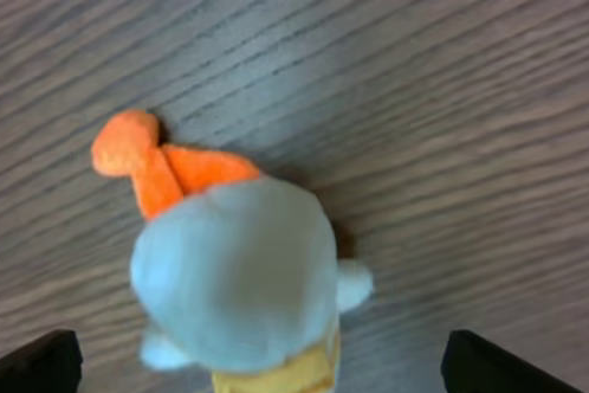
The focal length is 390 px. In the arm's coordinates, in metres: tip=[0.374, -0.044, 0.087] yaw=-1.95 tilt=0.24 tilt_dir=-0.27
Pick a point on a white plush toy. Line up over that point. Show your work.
White plush toy: pixel (247, 288)
Going straight down, the gripper lands at: (257, 304)
Gap right in the image: about -0.003 m
Gap up in the image: about 0.005 m
Image right, in the arm's axes = (cos(yaw), sin(yaw)) = (cos(-1.95), sin(-1.95)) = (-0.370, -0.929)
Image up, in the arm's axes = (-sin(yaw), cos(yaw)) = (0.929, -0.370)
Move = gap right * image right + gap up * image up = -0.003 * (-0.370, -0.929) + 0.005 * (0.929, -0.370) = (0.006, 0.001) m
Goal = tip + move = (0.374, -0.044) + (0.006, 0.001) = (0.380, -0.043) m
Length of the move = sqrt(0.006^2 + 0.001^2) = 0.006 m
Lined up to begin with (within 0.02 m)? 0.006 < 0.02, so yes
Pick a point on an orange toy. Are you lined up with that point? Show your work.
Orange toy: pixel (170, 171)
Going straight down, the gripper lands at: (257, 304)
Gap right in the image: about -0.040 m
Gap up in the image: about 0.038 m
Image right, in the arm's axes = (cos(yaw), sin(yaw)) = (cos(-1.95), sin(-1.95)) = (-0.370, -0.929)
Image up, in the arm's axes = (-sin(yaw), cos(yaw)) = (0.929, -0.370)
Move = gap right * image right + gap up * image up = -0.040 * (-0.370, -0.929) + 0.038 * (0.929, -0.370) = (0.050, 0.023) m
Goal = tip + move = (0.374, -0.044) + (0.050, 0.023) = (0.424, -0.021) m
Length of the move = sqrt(0.050^2 + 0.023^2) = 0.055 m
Lined up (within 0.02 m)? 0.055 >= 0.02, so no
